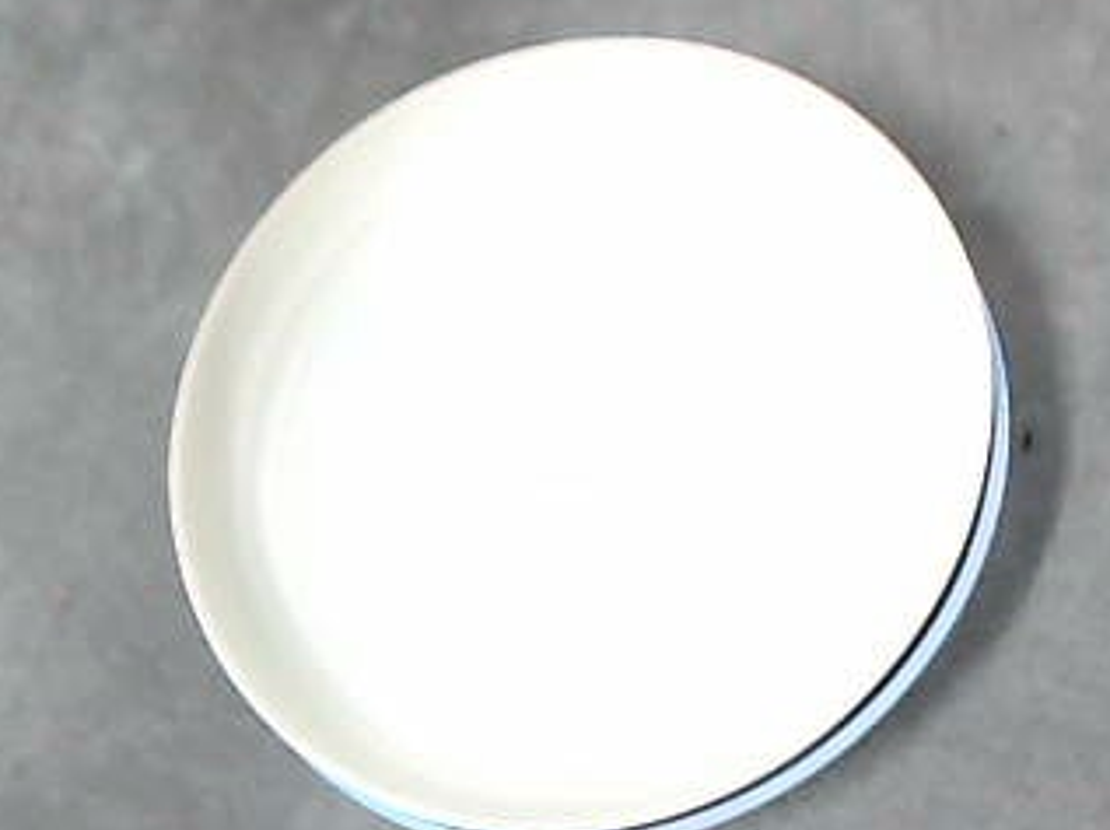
the white plate at column 586, row 453 measured width ... 0.202 meters.
distance from camera to the white plate at column 586, row 453 ... 0.405 meters.
